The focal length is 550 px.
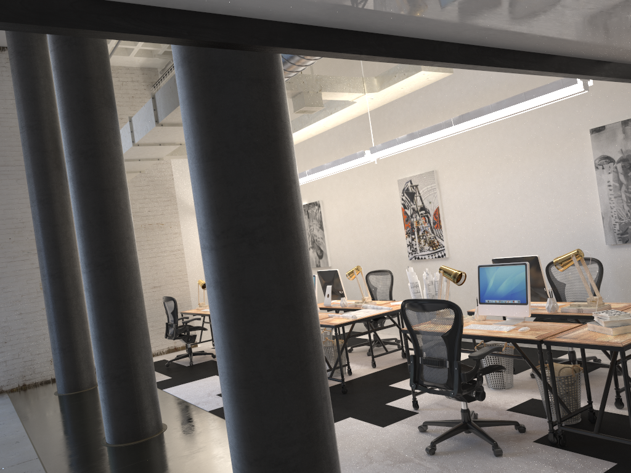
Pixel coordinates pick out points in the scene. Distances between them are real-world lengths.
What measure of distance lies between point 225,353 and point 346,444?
2.10 meters

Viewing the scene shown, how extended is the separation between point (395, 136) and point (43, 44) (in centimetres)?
522

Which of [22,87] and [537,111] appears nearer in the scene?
[537,111]

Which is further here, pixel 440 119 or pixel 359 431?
pixel 440 119

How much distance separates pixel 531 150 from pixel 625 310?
96.5 inches

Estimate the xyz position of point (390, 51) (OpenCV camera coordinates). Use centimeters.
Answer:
(27, -69, 196)

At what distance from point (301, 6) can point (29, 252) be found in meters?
8.46

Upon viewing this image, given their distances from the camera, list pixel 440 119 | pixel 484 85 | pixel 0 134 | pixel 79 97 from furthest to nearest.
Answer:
pixel 0 134
pixel 440 119
pixel 484 85
pixel 79 97

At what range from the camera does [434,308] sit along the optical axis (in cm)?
378

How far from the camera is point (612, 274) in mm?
5549

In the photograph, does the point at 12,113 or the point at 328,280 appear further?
the point at 12,113

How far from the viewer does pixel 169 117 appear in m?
5.35

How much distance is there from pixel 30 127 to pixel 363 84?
4823 millimetres

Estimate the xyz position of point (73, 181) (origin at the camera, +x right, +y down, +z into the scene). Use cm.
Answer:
(-226, -59, 508)

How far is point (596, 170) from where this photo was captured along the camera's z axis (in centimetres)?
552

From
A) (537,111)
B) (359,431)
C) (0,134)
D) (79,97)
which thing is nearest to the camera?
(359,431)

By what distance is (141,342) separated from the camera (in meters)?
5.18

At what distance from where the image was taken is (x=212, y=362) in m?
8.38

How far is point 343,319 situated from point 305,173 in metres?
2.10

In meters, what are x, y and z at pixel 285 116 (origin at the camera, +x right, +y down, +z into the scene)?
(-0.14, -0.62, 2.62)

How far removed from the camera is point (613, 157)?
5359 mm

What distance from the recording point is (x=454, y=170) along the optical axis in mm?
7101

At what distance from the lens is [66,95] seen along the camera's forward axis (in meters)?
5.05
